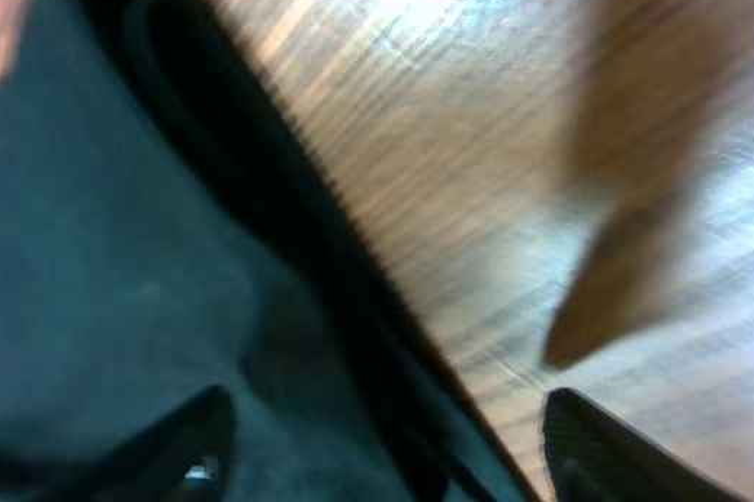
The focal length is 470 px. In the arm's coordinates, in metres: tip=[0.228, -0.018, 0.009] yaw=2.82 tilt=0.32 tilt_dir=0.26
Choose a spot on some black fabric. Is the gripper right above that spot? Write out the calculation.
Black fabric: at (141, 283)
Going straight down, the gripper lands at: (411, 338)
Offset right in the picture: about -0.068 m
Offset up in the picture: about 0.007 m
Picture right, in the arm's axes = (cos(yaw), sin(yaw)) = (cos(2.82), sin(2.82)) = (-0.949, 0.316)
Picture up, in the arm's axes = (-sin(yaw), cos(yaw)) = (-0.316, -0.949)
Move = offset right * picture right + offset up * picture up = -0.068 * (-0.949, 0.316) + 0.007 * (-0.316, -0.949) = (0.062, -0.028) m
New position = tip + move = (0.228, -0.018) + (0.062, -0.028) = (0.290, -0.046) m
Distance to move = sqrt(0.062^2 + (-0.028)^2) = 0.068 m
Lined up (within 0.02 m)? 0.068 >= 0.02, so no
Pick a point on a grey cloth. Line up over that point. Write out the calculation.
Grey cloth: at (112, 303)
Going straight down, the gripper lands at: (411, 338)
Offset right in the picture: about -0.080 m
Offset up in the picture: about -0.003 m
Picture right, in the arm's axes = (cos(yaw), sin(yaw)) = (cos(2.82), sin(2.82)) = (-0.949, 0.316)
Picture up, in the arm's axes = (-sin(yaw), cos(yaw)) = (-0.316, -0.949)
Move = offset right * picture right + offset up * picture up = -0.080 * (-0.949, 0.316) + (-0.003) * (-0.316, -0.949) = (0.077, -0.022) m
New position = tip + move = (0.228, -0.018) + (0.077, -0.022) = (0.305, -0.040) m
Distance to move = sqrt(0.077^2 + (-0.022)^2) = 0.080 m
Lined up to begin with (within 0.02 m)? 0.080 >= 0.02, so no
